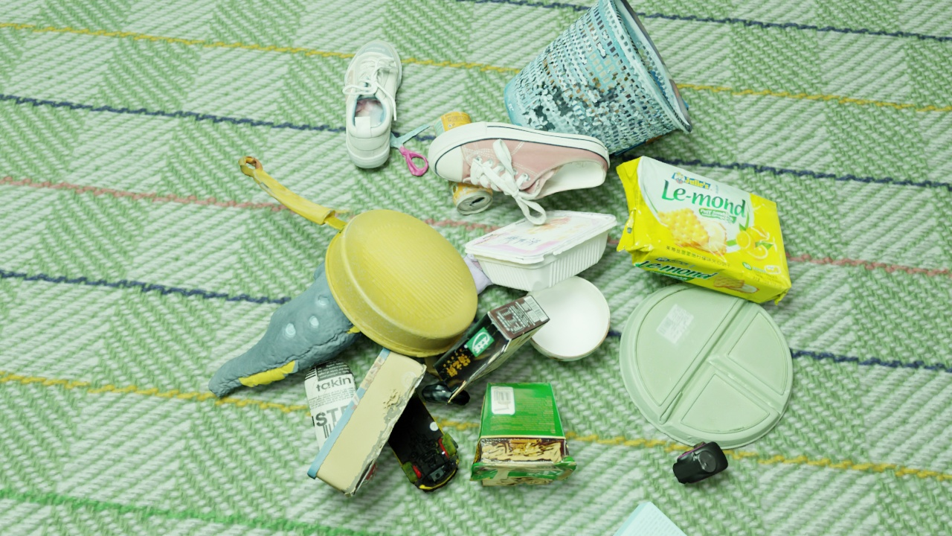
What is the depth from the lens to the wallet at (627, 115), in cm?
104.2
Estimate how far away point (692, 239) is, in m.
0.875
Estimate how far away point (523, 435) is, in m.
0.762
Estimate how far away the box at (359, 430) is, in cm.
78.5
